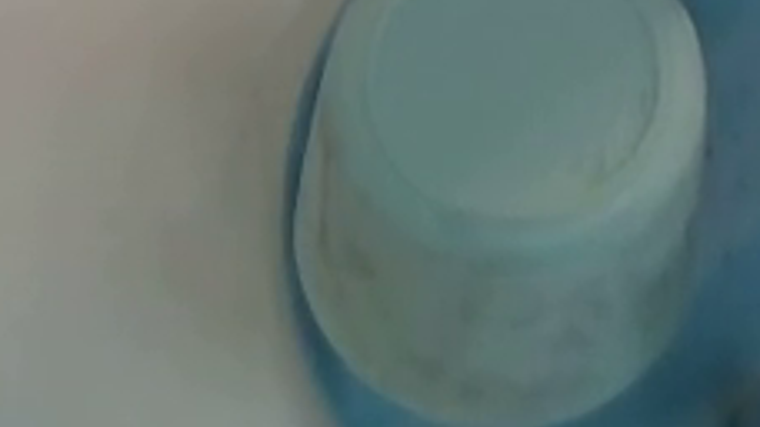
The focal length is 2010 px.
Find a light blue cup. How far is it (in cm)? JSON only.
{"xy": [498, 195], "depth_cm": 30.9}
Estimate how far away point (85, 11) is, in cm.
48.0
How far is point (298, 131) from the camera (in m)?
0.468
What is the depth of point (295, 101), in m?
0.470
